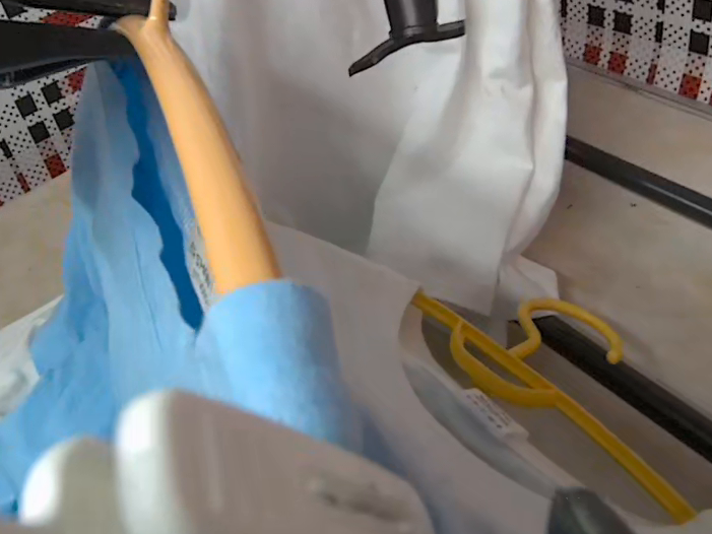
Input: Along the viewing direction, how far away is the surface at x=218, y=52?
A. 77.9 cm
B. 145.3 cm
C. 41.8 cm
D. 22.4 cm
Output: C. 41.8 cm
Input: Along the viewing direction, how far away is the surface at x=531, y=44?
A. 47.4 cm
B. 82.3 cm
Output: A. 47.4 cm
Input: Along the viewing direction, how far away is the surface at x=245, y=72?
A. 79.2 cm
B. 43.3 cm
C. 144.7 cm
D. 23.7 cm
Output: B. 43.3 cm
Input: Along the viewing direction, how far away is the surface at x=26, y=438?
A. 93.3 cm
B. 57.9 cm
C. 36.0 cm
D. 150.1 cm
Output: C. 36.0 cm
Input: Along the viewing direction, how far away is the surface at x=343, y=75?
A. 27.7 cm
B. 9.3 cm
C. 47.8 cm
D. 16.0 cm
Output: C. 47.8 cm
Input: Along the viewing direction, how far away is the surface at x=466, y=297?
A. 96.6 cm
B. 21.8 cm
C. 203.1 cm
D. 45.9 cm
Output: D. 45.9 cm
